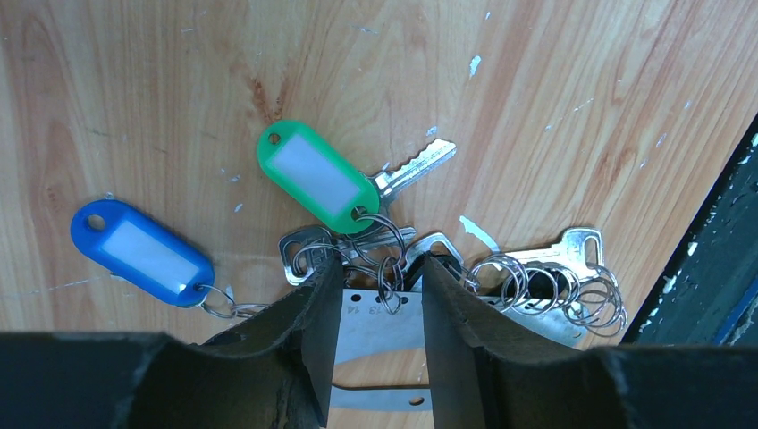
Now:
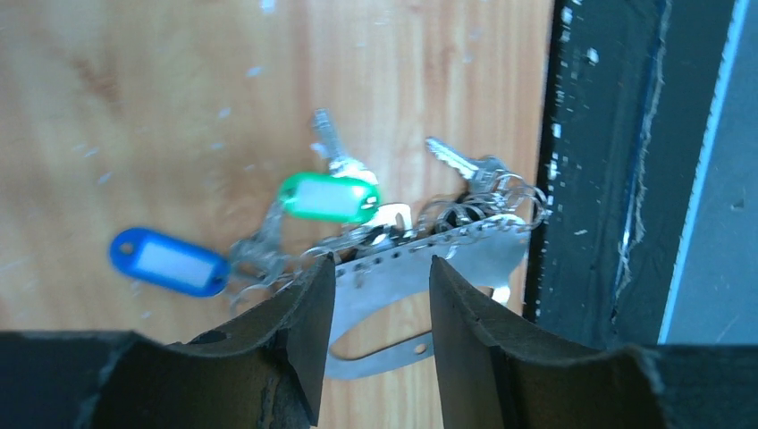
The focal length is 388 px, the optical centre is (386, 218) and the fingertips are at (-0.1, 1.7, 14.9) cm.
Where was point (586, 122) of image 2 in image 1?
[724, 246]
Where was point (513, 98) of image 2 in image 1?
[667, 211]
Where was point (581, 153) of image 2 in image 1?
[704, 274]
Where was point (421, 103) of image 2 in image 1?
[580, 196]
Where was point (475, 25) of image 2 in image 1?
[666, 131]
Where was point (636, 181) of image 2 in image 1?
[744, 312]
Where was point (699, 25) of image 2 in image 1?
out of view
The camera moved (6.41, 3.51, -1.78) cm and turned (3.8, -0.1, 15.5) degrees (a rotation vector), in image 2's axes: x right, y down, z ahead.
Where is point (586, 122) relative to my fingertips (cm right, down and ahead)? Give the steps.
Same point in image 1: (724, 246)
Lens distortion: small
Without the rotation = (724, 246) rotated by (-3.8, 0.1, -15.5) degrees = (724, 180)
Parallax in x = 724 − 586 = 138 px
Pixels from centre = 724 − 386 = 338 px
Depth = (focal length × move right − pixels from centre × move ahead) / parallax = (388 × 6.41 − 338 × (-1.78)) / 138 = (2487.08 − (-601.64)) / 138 = 3088.72 / 138 = 22.4 cm
Right of the camera ≈ 11.7 cm
Down from the camera ≈ -5.6 cm
Offset = (right, down, depth) − fingertips = (11.7, -5.6, 22.4) − (-0.1, 1.7, 14.9) = (11.8, -7.3, 7.5) cm
Between the fingers? no
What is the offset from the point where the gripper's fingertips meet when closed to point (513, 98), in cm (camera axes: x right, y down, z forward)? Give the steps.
Same point in image 1: (667, 211)
Lens distortion: small
Without the rotation = (667, 211) rotated by (-3.8, 0.1, -15.5) degrees = (658, 162)
Parallax in x = 658 − 513 = 145 px
Pixels from centre = 658 − 386 = 272 px
Depth = (focal length × move right − pixels from centre × move ahead) / parallax = (388 × 6.41 − 272 × (-1.78)) / 145 = (2487.08 − (-484.16)) / 145 = 2971.24 / 145 = 20.5 cm
Right of the camera = (x − centre x) × depth / focal length = (513 − 386) × 20.5 / 388 = 6.7 cm
Down from the camera = (y − centre y) × depth / focal length = (98 − 218) × 20.5 / 388 = -6.3 cm
Offset = (right, down, depth) − fingertips = (6.7, -6.3, 20.5) − (-0.1, 1.7, 14.9) = (6.8, -8.0, 5.6) cm
Between the fingers? no
